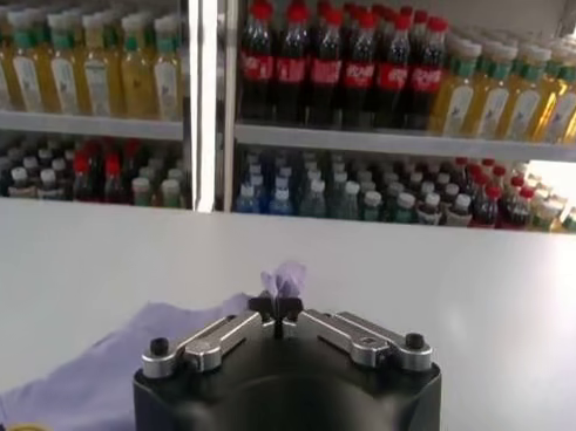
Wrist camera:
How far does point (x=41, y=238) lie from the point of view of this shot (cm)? 28.7 centimetres.
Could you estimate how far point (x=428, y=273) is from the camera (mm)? 300 millimetres.
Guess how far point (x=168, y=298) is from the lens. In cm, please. 24.6 centimetres.
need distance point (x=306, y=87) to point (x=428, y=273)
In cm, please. 62.6 centimetres.
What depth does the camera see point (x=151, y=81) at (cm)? 80.3 centimetres.
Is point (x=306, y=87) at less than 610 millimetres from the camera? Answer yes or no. No.
